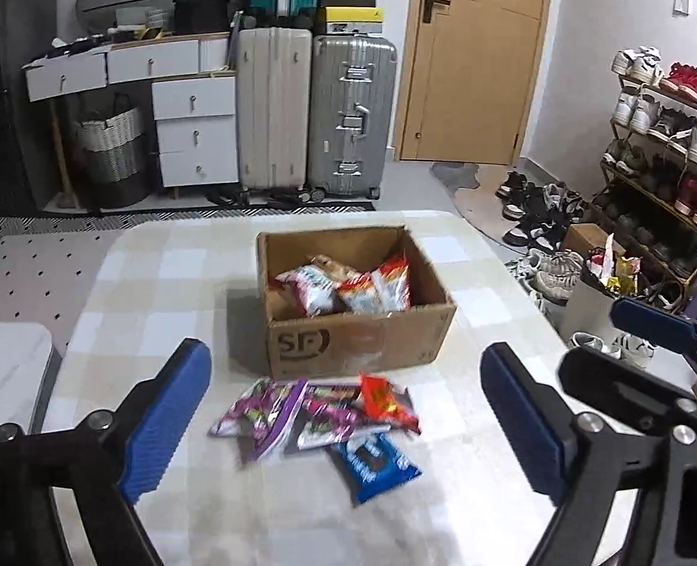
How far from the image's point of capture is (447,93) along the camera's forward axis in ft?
6.92

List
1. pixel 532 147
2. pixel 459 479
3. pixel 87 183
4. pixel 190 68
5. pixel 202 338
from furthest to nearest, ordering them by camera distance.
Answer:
pixel 532 147 → pixel 87 183 → pixel 190 68 → pixel 202 338 → pixel 459 479

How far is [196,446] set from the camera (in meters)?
0.40

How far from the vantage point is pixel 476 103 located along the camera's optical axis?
7.210 ft

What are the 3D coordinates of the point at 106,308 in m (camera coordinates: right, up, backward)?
(-0.417, -0.056, -0.541)

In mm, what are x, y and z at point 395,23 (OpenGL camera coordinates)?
(276, 1479, -1740)

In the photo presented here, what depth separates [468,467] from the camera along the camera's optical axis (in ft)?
1.31

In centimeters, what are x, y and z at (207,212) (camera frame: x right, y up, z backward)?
(-69.0, 33.5, -169.8)

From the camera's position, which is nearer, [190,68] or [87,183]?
[190,68]

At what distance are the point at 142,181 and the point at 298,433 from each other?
1.83 metres

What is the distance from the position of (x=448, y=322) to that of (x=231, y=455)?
12.66 inches

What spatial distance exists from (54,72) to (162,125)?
0.70 meters

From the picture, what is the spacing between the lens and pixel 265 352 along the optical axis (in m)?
0.52

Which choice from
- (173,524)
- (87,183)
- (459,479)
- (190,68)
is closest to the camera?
(173,524)

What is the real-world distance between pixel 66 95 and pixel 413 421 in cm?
218.2

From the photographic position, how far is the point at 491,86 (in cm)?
212.4

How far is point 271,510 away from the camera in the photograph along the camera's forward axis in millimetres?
347

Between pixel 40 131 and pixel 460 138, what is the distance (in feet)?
8.90

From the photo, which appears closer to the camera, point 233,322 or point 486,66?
point 233,322

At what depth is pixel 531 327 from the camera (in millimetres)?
588

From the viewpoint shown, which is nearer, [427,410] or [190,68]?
[427,410]

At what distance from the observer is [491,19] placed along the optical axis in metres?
1.78

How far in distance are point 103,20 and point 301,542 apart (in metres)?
2.49
